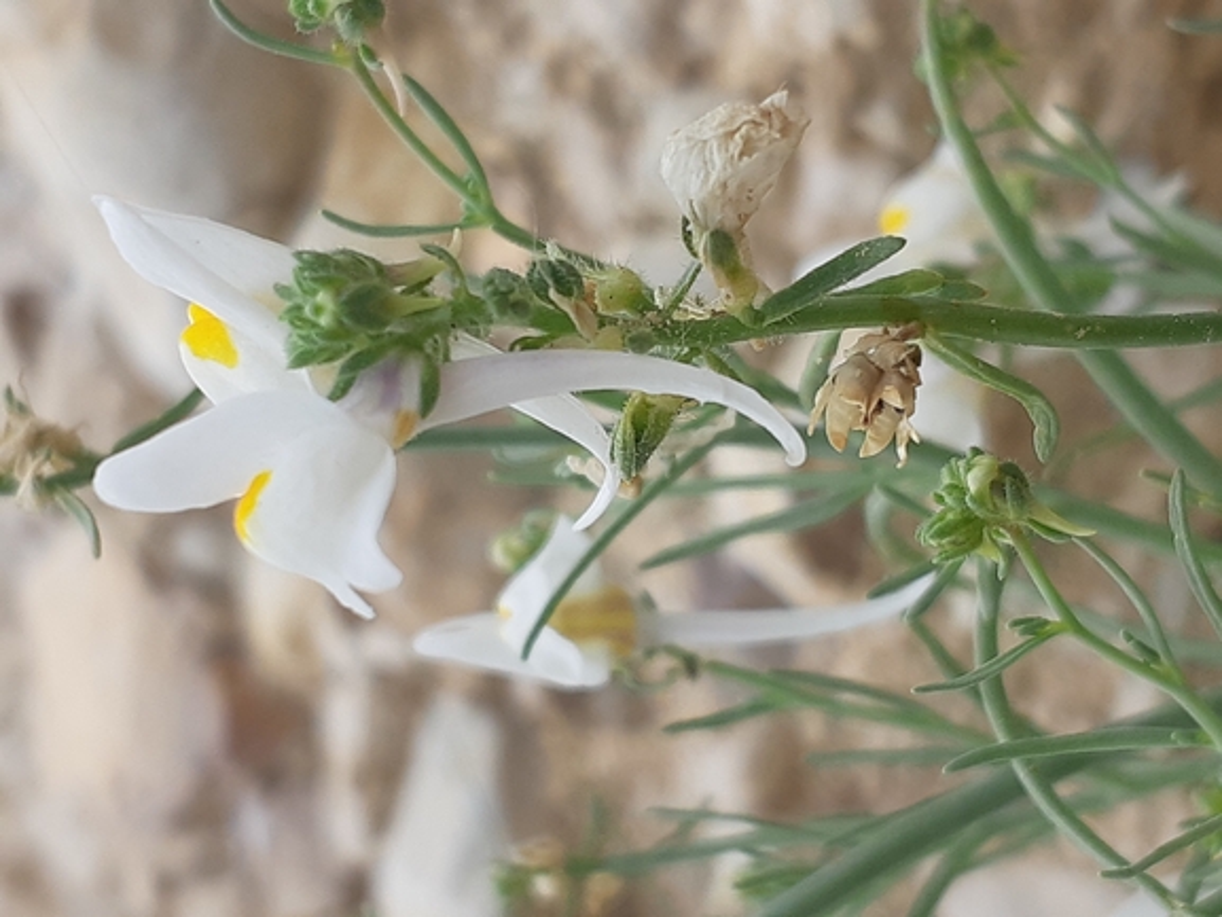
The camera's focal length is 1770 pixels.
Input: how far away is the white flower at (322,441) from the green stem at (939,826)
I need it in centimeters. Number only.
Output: 3.0
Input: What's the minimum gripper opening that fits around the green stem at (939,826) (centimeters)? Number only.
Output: 0.2
